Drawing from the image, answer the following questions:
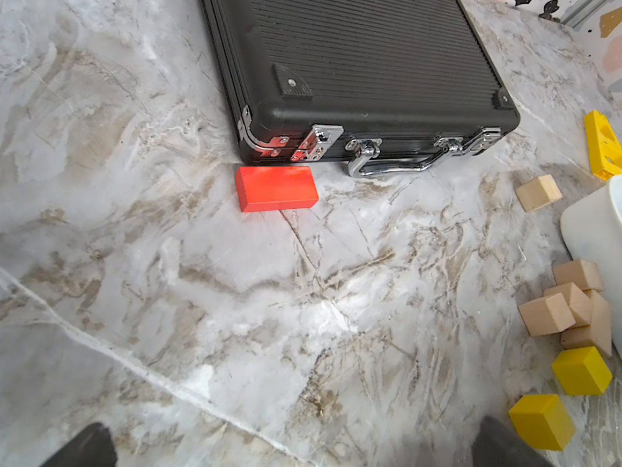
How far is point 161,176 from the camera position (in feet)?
0.815

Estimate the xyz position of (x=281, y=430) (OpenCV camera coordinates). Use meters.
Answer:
(-0.019, 0.115, 0.225)

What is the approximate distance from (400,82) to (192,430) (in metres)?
0.285

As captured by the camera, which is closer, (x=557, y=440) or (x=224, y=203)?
(x=224, y=203)

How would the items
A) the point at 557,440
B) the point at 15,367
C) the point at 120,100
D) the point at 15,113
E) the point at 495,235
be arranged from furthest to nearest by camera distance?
the point at 495,235
the point at 557,440
the point at 120,100
the point at 15,113
the point at 15,367

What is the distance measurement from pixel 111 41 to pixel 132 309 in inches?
7.66

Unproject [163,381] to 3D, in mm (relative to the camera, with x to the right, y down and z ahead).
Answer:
(-85, 80, 205)

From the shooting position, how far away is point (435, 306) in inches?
12.62

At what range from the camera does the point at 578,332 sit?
0.369 meters

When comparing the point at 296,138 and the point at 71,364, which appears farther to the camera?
the point at 296,138

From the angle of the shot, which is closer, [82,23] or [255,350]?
[255,350]

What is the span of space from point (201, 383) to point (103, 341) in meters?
0.060

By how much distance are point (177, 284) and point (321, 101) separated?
0.152m

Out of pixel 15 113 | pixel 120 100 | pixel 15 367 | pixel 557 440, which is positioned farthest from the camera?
pixel 557 440

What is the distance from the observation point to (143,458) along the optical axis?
188 millimetres

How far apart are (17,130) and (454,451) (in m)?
0.364

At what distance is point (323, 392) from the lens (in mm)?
246

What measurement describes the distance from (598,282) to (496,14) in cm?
44.5

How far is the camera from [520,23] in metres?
0.651

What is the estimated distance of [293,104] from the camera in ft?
0.793

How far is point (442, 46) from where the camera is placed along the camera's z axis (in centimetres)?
36.5

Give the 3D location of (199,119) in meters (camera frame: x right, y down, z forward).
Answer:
(-0.088, -0.083, 0.279)

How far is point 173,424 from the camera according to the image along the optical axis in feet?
0.655
